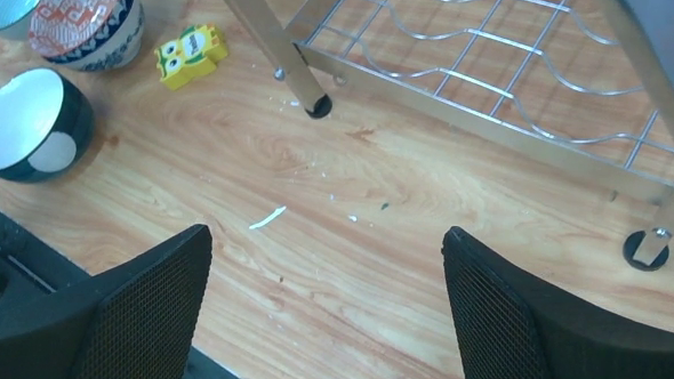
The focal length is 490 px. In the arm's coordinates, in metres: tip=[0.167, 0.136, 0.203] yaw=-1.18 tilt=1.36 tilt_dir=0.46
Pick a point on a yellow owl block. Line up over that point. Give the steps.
Yellow owl block: pixel (193, 54)
Where the gripper would land: (435, 337)
Error right in the image ≈ -0.208 m
Error up in the image ≈ 0.270 m
Image right, in the arm's axes = (cos(yaw), sin(yaw)) = (cos(-1.18), sin(-1.18)) = (0.381, -0.925)
Image up, in the arm's axes = (-sin(yaw), cos(yaw)) = (0.925, 0.381)
Move = error right × image right + error up × image up = -0.208 × (0.381, -0.925) + 0.270 × (0.925, 0.381) = (0.171, 0.295) m
Target = tip + move = (0.167, 0.136) + (0.171, 0.295) = (0.338, 0.431) m
Distance to move = √(0.171² + 0.295²) = 0.341 m
Lined up before moving (within 0.02 m)? 0.341 ≥ 0.02, so no
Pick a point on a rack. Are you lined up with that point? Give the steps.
Rack: pixel (600, 65)
Where the gripper would land: (435, 337)
Error right in the image ≈ 0.136 m
Error up in the image ≈ 0.180 m
Image right, in the arm's axes = (cos(yaw), sin(yaw)) = (cos(-1.18), sin(-1.18)) = (0.381, -0.925)
Image up, in the arm's axes = (-sin(yaw), cos(yaw)) = (0.925, 0.381)
Move = error right × image right + error up × image up = 0.136 × (0.381, -0.925) + 0.180 × (0.925, 0.381) = (0.218, -0.057) m
Target = tip + move = (0.167, 0.136) + (0.218, -0.057) = (0.385, 0.079) m
Distance to move = √(0.218² + (-0.057)²) = 0.225 m
Lined up (within 0.02 m)? 0.225 ≥ 0.02, so no
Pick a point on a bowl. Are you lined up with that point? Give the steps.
Bowl: pixel (31, 131)
Where the gripper would land: (435, 337)
Error right in the image ≈ -0.352 m
Error up in the image ≈ 0.194 m
Image right, in the arm's axes = (cos(yaw), sin(yaw)) = (cos(-1.18), sin(-1.18)) = (0.381, -0.925)
Image up, in the arm's axes = (-sin(yaw), cos(yaw)) = (0.925, 0.381)
Move = error right × image right + error up × image up = -0.352 × (0.381, -0.925) + 0.194 × (0.925, 0.381) = (0.045, 0.400) m
Target = tip + move = (0.167, 0.136) + (0.045, 0.400) = (0.212, 0.536) m
Distance to move = √(0.045² + 0.400²) = 0.403 m
Lined up (within 0.02 m)? 0.403 ≥ 0.02, so no
